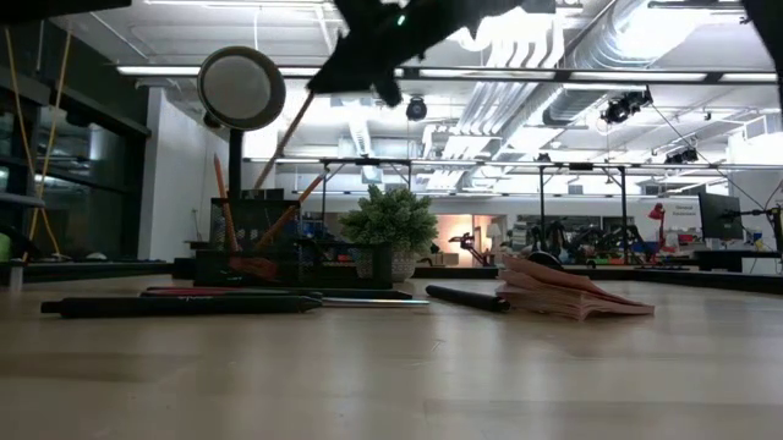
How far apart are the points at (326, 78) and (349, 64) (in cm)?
3.5
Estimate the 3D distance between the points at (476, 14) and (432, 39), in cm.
5.6
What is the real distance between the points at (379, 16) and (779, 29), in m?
0.412
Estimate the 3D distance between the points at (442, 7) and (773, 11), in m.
0.330
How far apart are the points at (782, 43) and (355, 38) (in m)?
0.431
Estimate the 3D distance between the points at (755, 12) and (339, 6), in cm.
43.4
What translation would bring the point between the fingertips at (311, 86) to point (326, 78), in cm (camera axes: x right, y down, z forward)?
2.1, -0.3, -1.6
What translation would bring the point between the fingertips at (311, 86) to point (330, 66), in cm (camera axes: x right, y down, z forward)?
2.7, -1.7, -1.8
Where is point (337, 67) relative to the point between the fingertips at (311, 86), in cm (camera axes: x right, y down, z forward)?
3.5, -1.5, -2.1
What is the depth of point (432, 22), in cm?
46.0
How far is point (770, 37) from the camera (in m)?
0.411
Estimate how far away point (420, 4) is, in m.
0.457
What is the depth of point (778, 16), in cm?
39.4
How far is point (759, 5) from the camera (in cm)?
41.1
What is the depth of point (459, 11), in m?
0.460
